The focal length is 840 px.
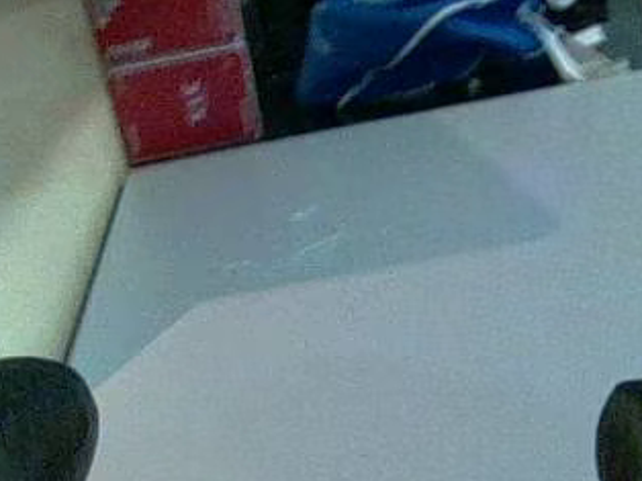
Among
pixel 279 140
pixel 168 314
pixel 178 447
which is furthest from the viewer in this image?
pixel 279 140

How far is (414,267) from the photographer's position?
0.493 meters

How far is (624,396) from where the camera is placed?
0.331 feet

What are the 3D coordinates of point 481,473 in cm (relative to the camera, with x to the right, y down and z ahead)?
(6.0, 8.7, 30.8)

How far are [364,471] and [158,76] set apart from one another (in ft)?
1.840

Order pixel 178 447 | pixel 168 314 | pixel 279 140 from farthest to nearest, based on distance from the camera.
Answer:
pixel 279 140 → pixel 168 314 → pixel 178 447

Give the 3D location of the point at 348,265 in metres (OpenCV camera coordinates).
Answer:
(0.016, 0.016, 0.508)

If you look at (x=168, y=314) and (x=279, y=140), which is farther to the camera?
(x=279, y=140)

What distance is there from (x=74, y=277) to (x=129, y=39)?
1.078 feet

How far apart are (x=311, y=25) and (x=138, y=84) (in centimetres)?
19.4

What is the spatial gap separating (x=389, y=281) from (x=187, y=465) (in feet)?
0.610

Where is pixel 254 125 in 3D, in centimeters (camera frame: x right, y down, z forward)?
(-6.6, -11.0, 82.7)

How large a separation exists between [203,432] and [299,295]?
136mm

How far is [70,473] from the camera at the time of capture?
0.093 m

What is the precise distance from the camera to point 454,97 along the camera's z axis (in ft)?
2.983

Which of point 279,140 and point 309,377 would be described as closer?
point 309,377

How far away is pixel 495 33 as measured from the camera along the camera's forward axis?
2.839 feet

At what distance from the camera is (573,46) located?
2.942 feet

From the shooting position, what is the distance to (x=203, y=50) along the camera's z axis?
796mm

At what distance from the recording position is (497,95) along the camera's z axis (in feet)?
3.008

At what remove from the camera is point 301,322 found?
17.53 inches

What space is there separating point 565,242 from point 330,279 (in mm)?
139
